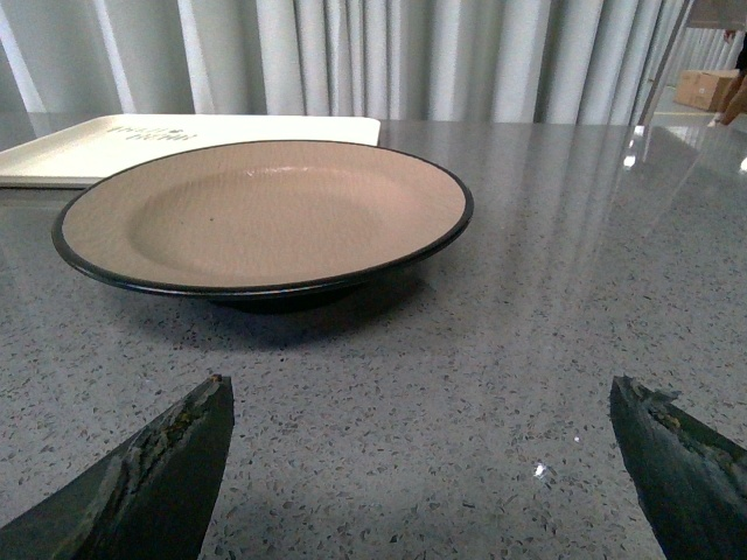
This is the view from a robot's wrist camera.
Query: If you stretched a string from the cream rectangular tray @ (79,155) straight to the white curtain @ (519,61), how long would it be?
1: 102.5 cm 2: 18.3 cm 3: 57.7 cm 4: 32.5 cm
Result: 3
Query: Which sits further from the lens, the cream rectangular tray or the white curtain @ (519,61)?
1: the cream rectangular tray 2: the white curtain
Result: 2
